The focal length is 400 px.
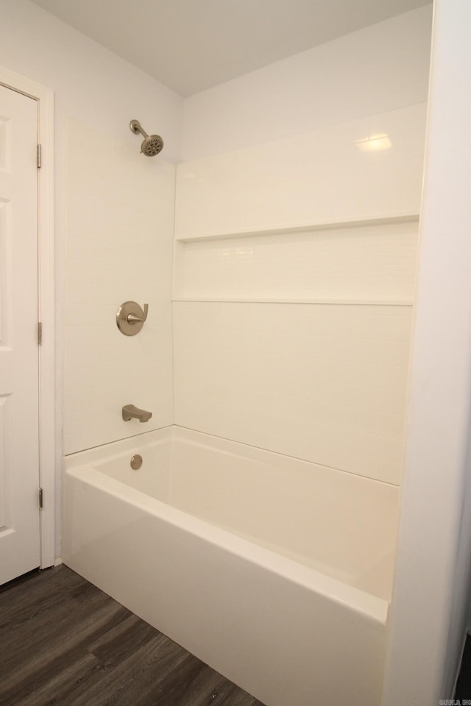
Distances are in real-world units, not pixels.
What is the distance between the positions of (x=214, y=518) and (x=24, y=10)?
2523 millimetres

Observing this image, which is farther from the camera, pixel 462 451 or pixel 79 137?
pixel 79 137

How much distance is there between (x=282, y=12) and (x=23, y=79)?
113 cm

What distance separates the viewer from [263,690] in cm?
131

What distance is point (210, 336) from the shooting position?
7.61ft

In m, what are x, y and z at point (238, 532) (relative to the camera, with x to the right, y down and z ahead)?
(0.02, 0.95, 2.11)

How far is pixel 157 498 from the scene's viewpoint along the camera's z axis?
90.4 inches

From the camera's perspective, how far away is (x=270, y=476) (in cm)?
209

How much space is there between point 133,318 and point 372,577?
5.45 feet

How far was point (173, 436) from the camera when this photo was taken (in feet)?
8.10

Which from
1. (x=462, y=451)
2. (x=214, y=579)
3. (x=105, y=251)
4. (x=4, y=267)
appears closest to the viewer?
(x=462, y=451)

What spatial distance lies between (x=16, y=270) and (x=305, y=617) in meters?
1.71

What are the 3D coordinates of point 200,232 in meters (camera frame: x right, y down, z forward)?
(-0.20, -0.70, 2.30)

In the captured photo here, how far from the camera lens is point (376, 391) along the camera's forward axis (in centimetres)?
179

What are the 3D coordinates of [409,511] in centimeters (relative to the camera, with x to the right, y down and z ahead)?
(39, 36, 91)

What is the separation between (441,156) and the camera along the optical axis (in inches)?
32.8

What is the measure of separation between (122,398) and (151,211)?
1066mm

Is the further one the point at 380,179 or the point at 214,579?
the point at 380,179

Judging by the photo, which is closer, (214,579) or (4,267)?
(214,579)

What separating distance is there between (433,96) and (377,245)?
974 mm

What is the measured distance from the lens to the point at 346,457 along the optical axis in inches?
74.0

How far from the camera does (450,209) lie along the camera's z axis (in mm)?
828

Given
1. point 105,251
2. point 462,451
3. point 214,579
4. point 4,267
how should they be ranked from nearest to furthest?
point 462,451 → point 214,579 → point 4,267 → point 105,251
